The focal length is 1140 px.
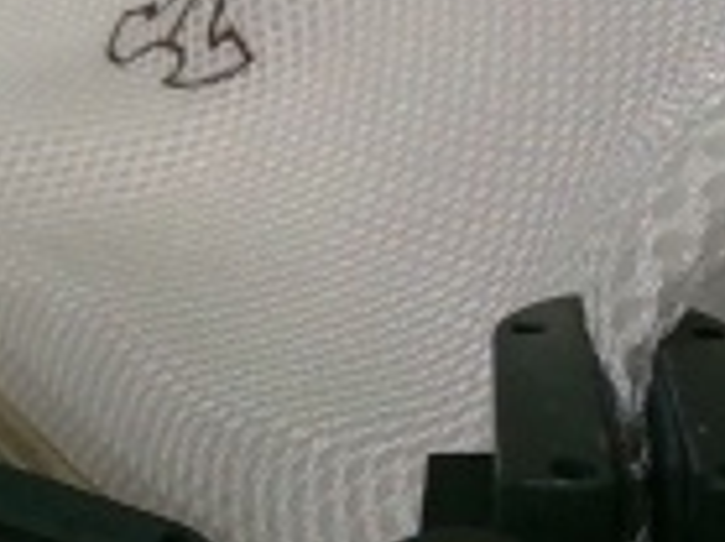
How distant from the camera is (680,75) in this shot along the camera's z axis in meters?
0.18

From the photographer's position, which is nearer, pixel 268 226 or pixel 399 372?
pixel 399 372

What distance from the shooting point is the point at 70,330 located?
0.19 m

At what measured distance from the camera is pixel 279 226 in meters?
0.21

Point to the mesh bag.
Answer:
(451,65)

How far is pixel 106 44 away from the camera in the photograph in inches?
10.06

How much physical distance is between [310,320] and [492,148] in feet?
0.14

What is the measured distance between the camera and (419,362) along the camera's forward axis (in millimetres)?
170

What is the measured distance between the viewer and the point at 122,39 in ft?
0.83

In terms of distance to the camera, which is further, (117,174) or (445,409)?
(117,174)

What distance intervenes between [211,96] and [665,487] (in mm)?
166

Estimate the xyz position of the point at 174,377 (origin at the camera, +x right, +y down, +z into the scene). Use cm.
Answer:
(-2.8, 1.7, 17.8)

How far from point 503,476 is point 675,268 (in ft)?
0.13

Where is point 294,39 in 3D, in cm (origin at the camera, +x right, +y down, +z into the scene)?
(-1.3, -4.6, 23.4)

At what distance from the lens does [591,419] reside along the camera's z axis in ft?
0.28

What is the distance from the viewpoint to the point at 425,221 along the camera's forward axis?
0.636 ft
